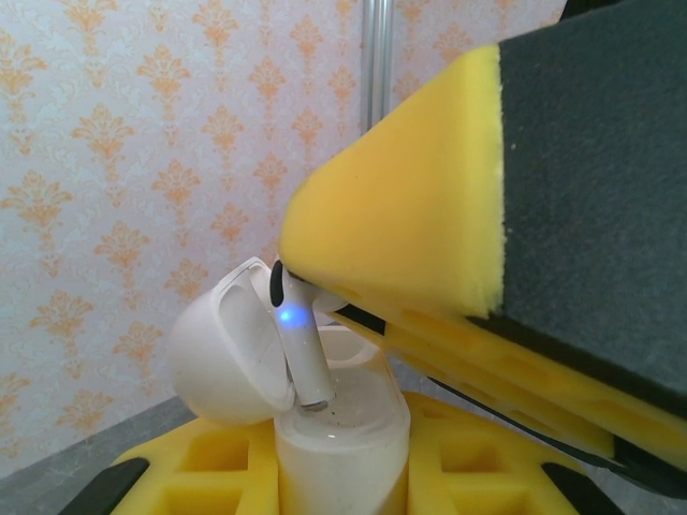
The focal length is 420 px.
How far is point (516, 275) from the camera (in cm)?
3.9
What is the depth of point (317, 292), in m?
0.069
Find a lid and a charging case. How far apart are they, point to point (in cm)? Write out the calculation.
Lid: at (223, 359), depth ≈ 5.7 cm
Charging case: at (346, 435), depth ≈ 6.1 cm
Gap across the image ≈ 2.0 cm
Depth gap = 6.1 − 5.7 = 0.4 cm
Total distance = √(gap across the image² + depth gap²) = √(2.0² + 0.4²) = 2.0 cm
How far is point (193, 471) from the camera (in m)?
0.065
